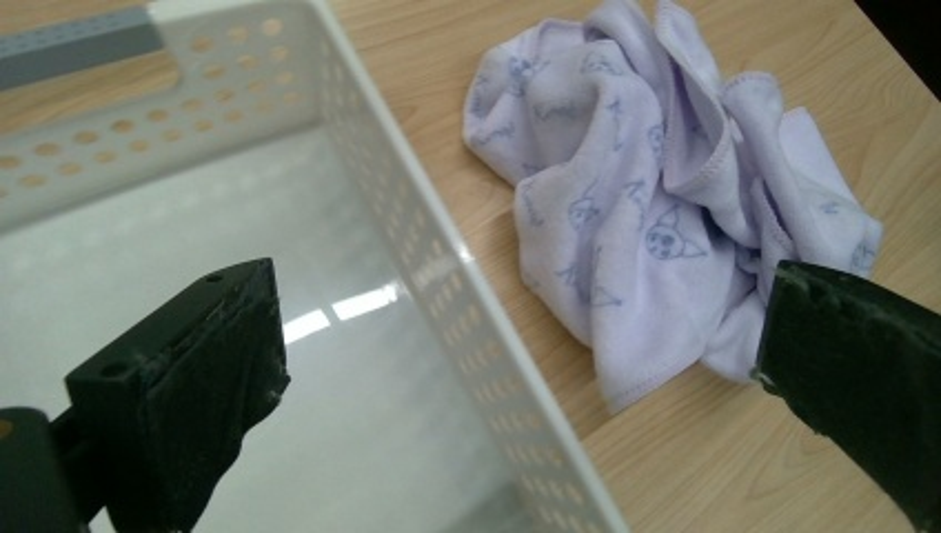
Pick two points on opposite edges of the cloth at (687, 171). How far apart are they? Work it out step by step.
Real size: about 15.2 cm
Endpoints: (522, 278), (783, 110)
Apparent size = sqrt((783 - 522)^2 + (278 - 110)^2) = 310 px
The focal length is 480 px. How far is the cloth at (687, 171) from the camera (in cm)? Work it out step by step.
Depth = focal length * real size / apparent size = 480 * 15.2 / 310 = 23.5 cm
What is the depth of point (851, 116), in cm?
36.9
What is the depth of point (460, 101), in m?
0.298
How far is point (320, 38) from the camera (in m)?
0.208
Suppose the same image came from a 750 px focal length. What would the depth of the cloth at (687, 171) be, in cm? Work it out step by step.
Depth = focal length * real size / apparent size = 750 * 15.2 / 310 = 36.8 cm
